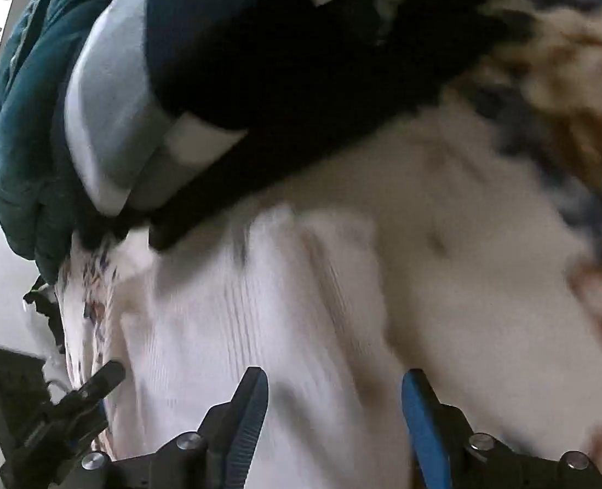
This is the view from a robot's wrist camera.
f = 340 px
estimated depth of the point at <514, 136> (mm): 140
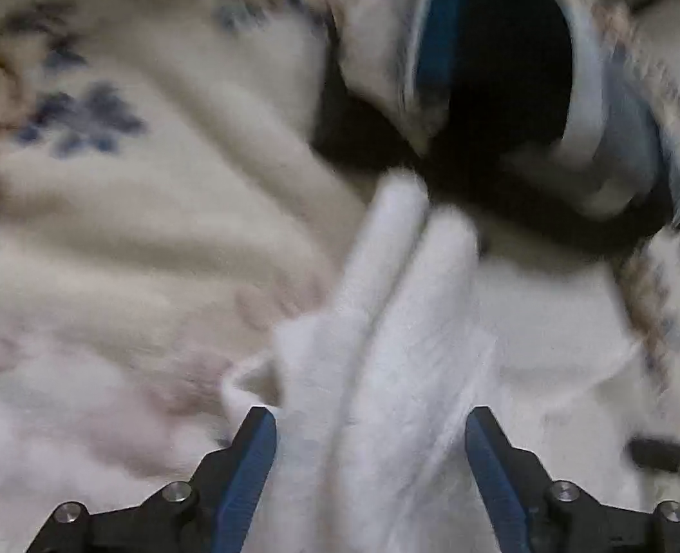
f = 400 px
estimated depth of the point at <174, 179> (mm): 166
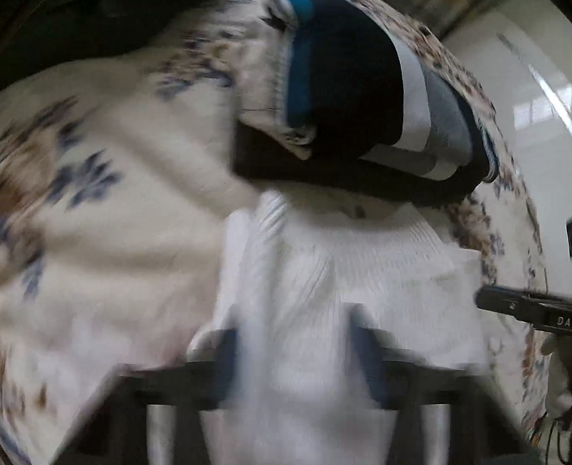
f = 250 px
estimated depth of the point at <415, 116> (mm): 155
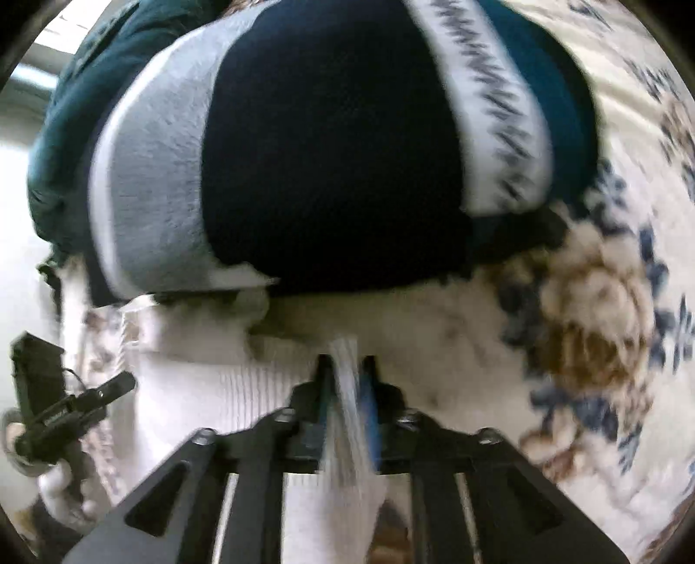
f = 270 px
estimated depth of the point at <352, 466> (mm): 115
